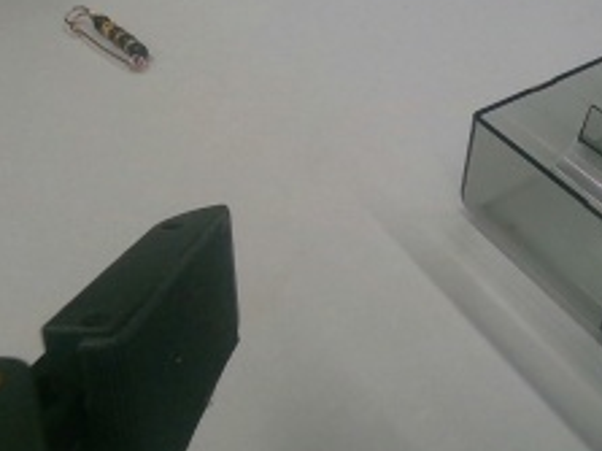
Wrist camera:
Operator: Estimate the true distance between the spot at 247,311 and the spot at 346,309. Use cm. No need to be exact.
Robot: 3 cm
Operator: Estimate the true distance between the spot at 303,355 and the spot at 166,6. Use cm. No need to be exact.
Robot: 20 cm
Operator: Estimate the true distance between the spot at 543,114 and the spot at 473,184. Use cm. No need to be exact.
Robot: 3 cm
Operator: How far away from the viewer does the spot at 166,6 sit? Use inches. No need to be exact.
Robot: 12 in
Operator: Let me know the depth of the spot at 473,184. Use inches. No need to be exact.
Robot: 7 in
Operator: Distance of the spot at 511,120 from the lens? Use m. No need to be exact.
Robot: 0.17 m
